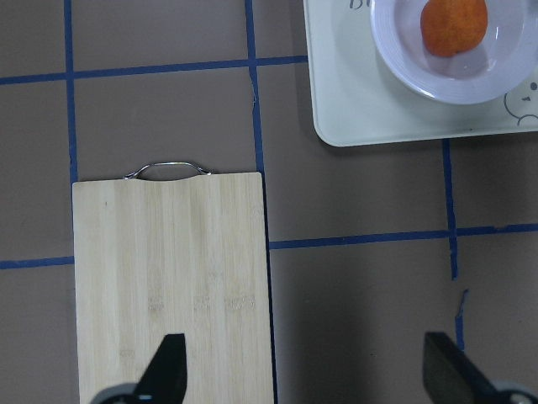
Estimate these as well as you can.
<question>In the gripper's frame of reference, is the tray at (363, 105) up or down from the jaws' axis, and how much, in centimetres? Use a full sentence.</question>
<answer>On the wrist cam picture, the tray at (363, 105) is away from where the fingers aim, vertically, by 14.4 centimeters up.</answer>
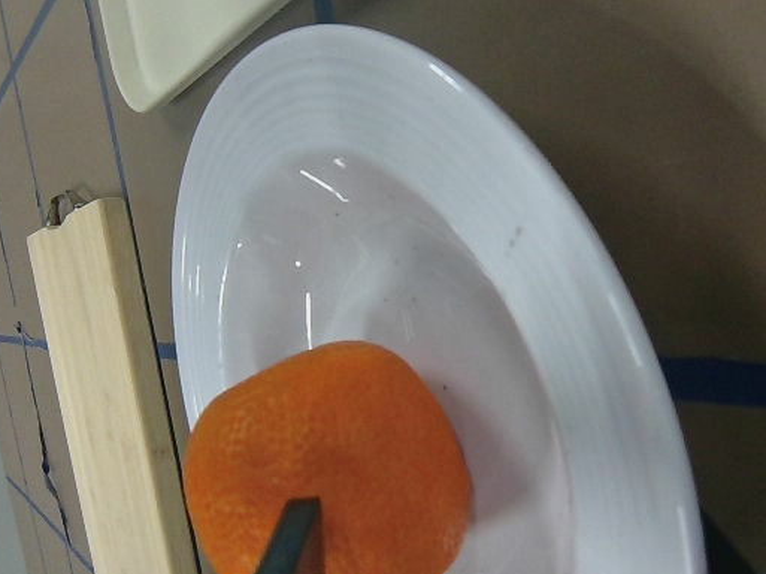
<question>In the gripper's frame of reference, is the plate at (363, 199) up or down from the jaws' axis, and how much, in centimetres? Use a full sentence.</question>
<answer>On the wrist cam picture, the plate at (363, 199) is away from where the fingers aim, vertically, by 7.4 centimeters up.</answer>
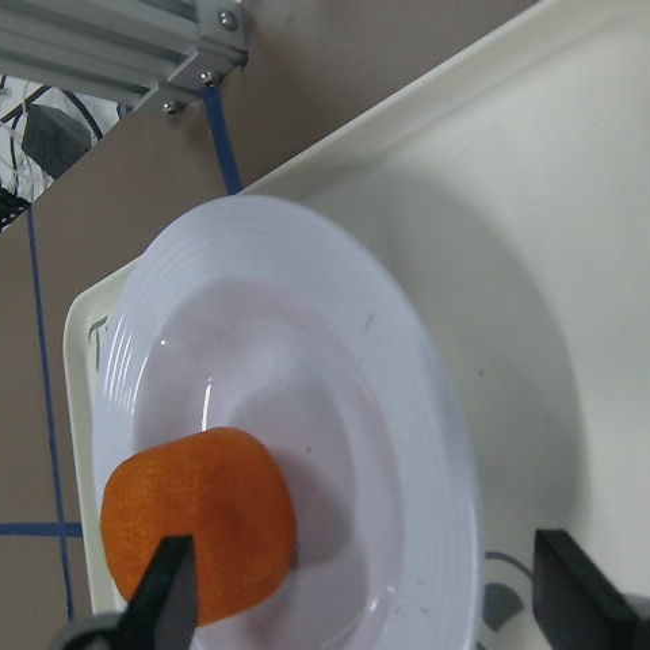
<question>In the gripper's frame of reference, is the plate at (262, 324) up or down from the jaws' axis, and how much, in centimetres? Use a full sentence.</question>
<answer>On the wrist cam picture, the plate at (262, 324) is away from where the fingers aim, vertically, by 4.6 centimeters up.</answer>
